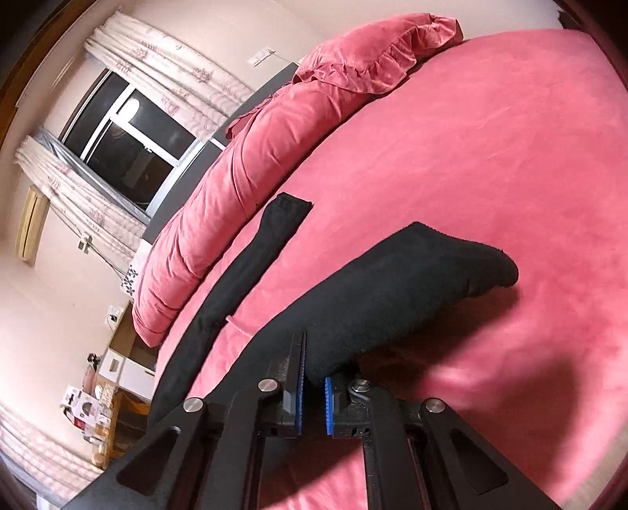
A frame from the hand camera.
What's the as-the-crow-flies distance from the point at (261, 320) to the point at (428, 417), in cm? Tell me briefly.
29.9 cm or so.
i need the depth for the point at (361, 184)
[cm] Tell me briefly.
Around 34.0 cm.
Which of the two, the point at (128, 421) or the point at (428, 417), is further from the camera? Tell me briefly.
The point at (128, 421), by depth.
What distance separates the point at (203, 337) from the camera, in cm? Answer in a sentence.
I'd estimate 42.7 cm.
